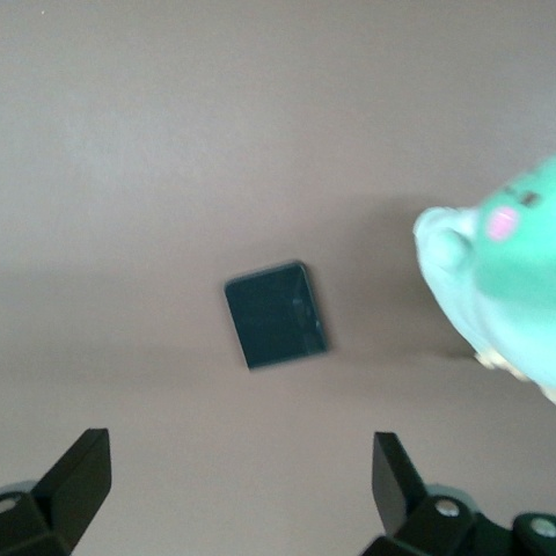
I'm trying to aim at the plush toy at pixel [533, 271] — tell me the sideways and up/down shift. Right: 13.2 centimetres / up: 5.8 centimetres.
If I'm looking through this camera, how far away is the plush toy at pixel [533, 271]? 20.8 centimetres.
